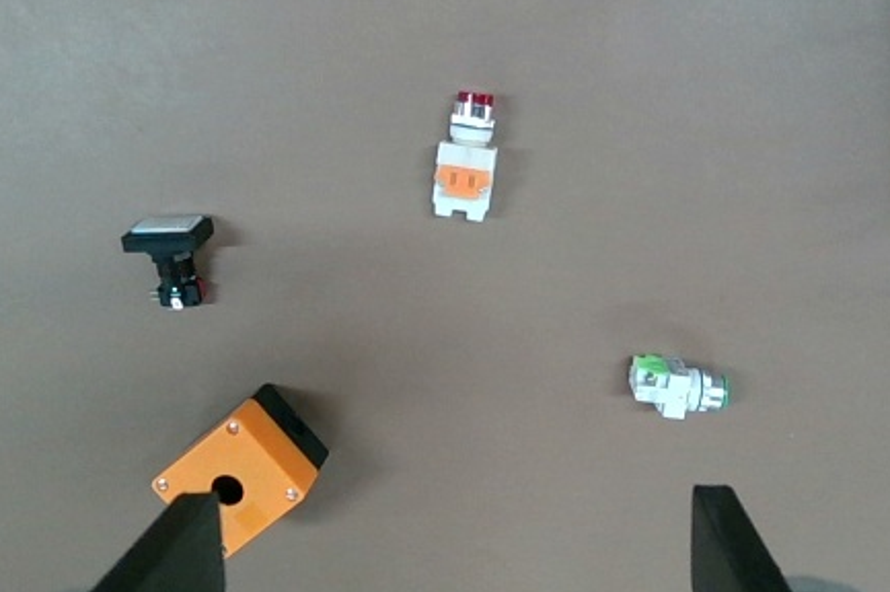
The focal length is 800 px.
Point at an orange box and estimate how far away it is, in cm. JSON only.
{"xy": [241, 469], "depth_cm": 51.4}
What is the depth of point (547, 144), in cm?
53.8
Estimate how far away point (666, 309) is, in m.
0.552
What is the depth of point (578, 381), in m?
0.563
